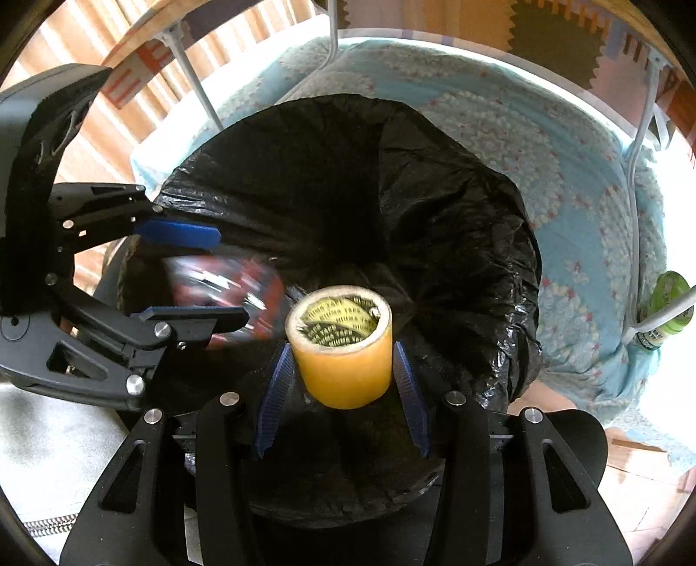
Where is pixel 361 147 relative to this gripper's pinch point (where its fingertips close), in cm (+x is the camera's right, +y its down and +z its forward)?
(0.7, -11.4, 0.8)

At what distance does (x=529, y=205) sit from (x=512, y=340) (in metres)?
0.244

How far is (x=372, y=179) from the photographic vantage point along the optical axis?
152mm

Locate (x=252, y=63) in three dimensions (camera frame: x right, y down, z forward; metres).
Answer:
(-0.252, -0.586, 0.494)

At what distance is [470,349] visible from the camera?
98mm

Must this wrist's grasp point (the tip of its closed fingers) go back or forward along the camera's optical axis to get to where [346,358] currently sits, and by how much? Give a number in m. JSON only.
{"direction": "back", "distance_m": 0.034}

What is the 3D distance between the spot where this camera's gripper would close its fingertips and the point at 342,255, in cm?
11.6

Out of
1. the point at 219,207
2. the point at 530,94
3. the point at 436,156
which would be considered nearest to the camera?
the point at 436,156

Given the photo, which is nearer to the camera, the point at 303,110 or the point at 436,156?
the point at 436,156

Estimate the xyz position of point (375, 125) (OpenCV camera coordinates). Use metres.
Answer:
(0.015, -0.084, 0.123)

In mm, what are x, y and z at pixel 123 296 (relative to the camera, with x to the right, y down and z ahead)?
(-154, 8, 136)

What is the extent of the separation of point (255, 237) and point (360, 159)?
106mm

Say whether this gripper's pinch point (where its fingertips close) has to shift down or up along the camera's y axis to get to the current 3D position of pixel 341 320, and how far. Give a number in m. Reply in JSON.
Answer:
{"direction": "up", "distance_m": 0.020}

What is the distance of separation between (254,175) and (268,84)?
1.497 feet

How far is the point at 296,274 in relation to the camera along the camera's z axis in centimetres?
23.8

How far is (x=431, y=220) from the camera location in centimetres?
12.6

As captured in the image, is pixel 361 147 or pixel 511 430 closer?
pixel 511 430

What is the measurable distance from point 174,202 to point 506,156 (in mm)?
353

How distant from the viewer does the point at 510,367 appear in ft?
0.267

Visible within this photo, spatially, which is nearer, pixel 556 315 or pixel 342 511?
pixel 342 511

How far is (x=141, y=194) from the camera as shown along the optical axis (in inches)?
5.10

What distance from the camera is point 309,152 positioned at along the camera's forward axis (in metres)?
0.154

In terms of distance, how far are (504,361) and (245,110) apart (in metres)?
0.564

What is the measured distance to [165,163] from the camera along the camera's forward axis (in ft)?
1.436

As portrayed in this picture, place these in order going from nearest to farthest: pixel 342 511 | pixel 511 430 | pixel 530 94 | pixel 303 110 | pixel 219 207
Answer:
pixel 511 430 < pixel 342 511 < pixel 303 110 < pixel 219 207 < pixel 530 94

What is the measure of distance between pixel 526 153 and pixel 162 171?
0.660m

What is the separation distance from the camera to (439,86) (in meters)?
0.318
